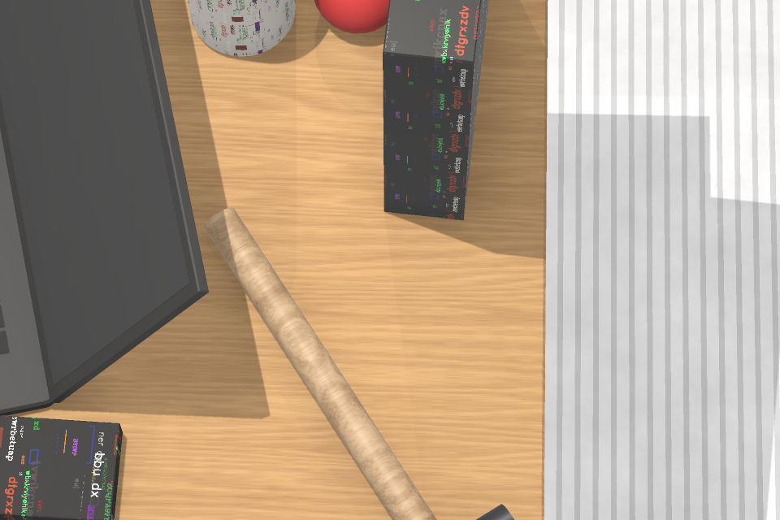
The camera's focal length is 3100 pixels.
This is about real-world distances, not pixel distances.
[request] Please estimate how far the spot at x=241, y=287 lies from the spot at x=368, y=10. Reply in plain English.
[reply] The 3D distance between the spot at x=241, y=287 and the spot at x=368, y=10 comes to 21 centimetres.
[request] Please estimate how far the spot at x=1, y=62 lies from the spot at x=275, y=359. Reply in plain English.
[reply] The 3D distance between the spot at x=1, y=62 and the spot at x=275, y=359 comes to 29 centimetres.
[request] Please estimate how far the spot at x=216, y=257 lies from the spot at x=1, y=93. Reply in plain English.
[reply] The 3D distance between the spot at x=216, y=257 and the spot at x=1, y=93 comes to 19 centimetres.
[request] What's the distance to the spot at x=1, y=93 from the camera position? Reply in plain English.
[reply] The distance from the camera to the spot at x=1, y=93 is 219 centimetres.
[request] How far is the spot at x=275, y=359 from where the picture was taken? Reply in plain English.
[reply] The z-distance from the camera to the spot at x=275, y=359 is 216 centimetres.
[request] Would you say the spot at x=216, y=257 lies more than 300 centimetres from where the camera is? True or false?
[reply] False
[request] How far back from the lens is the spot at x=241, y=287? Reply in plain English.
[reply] In this image, the depth of the spot at x=241, y=287 is roughly 217 centimetres.
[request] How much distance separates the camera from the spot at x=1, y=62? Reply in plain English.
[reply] The estimated depth of the spot at x=1, y=62 from the camera is 219 centimetres.
